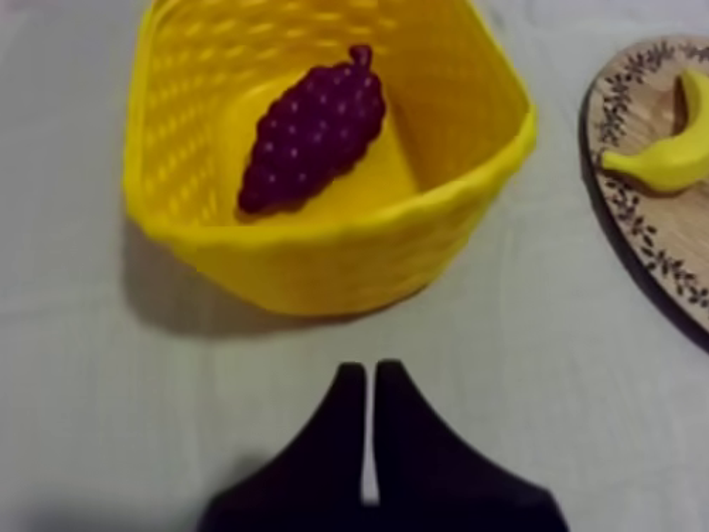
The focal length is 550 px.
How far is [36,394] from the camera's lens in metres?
0.30

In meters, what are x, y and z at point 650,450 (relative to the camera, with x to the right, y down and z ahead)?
(0.166, 0.103, 0.262)

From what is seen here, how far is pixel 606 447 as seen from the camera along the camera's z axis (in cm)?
26.7

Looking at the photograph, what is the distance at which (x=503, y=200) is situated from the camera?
34.6cm

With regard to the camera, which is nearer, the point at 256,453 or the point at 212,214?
the point at 256,453

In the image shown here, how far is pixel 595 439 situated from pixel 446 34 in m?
0.25

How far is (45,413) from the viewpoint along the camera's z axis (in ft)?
0.96

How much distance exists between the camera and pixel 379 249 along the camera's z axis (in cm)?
23.1

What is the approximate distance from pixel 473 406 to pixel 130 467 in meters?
0.19

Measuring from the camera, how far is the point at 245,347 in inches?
12.08

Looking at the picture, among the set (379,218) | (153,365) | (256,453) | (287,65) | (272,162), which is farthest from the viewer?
(287,65)

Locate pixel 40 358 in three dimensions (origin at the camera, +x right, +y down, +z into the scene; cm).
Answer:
(-20.4, 6.0, 31.0)

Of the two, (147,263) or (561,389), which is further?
(147,263)

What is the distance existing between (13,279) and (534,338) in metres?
0.35

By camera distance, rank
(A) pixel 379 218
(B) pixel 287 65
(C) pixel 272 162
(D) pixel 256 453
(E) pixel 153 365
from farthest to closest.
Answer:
(B) pixel 287 65 → (C) pixel 272 162 → (E) pixel 153 365 → (D) pixel 256 453 → (A) pixel 379 218

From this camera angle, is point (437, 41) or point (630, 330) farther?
point (437, 41)

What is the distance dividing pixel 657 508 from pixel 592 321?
118 mm

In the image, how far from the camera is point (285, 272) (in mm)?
236

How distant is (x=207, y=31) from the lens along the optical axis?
1.126ft

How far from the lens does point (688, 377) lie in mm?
280

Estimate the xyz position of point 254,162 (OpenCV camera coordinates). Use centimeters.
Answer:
(-6.2, -6.5, 33.2)

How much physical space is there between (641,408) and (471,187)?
17.2 cm

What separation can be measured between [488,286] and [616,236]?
97 mm
